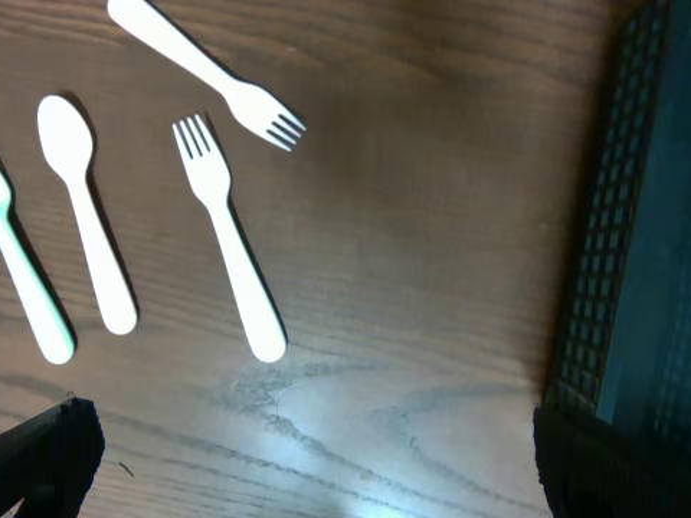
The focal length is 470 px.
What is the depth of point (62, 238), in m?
0.31
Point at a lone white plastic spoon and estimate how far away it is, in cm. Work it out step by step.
Position in the image: (85, 216)
Edge pixels: (51, 95), (133, 326)
Size in pixels = sqrt((133 - 51)**2 + (326 - 95)**2) = 245 px
Real size ~ 16.4 cm
Distance = focal length * real size / size in pixels = 470 * 16.4 / 245 = 31.5 cm
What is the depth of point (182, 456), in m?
0.31
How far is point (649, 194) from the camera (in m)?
0.22
